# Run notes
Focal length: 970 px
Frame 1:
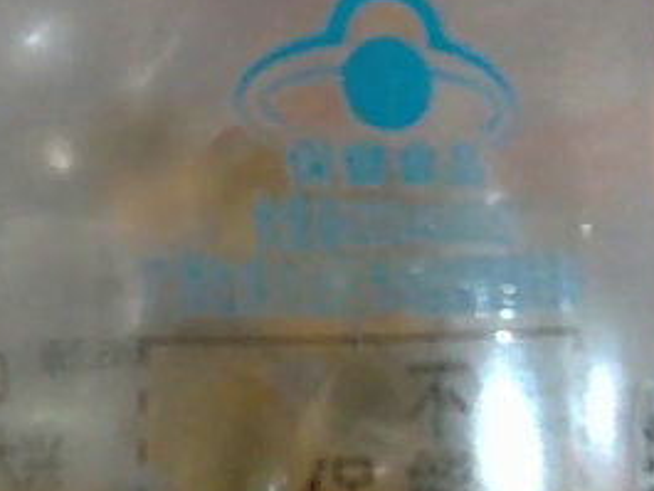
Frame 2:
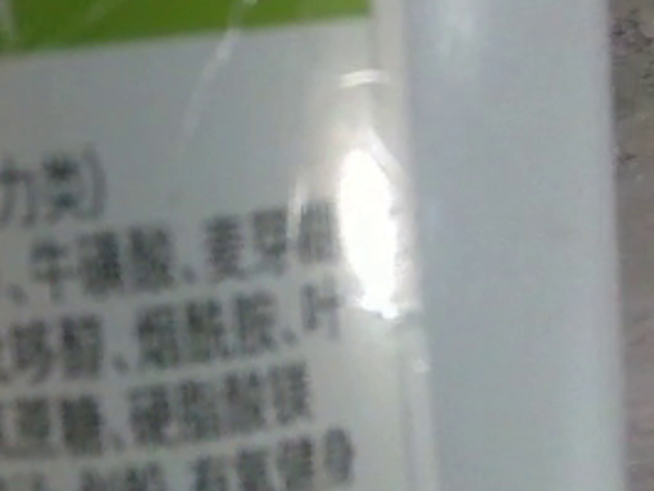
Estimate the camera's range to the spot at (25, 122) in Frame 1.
51 mm

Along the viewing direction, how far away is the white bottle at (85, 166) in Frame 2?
43 mm

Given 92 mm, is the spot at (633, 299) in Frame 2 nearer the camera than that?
no

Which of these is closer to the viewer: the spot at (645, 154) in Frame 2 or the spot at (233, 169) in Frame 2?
the spot at (233, 169) in Frame 2

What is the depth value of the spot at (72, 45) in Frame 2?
42 mm

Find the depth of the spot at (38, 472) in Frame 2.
45 mm

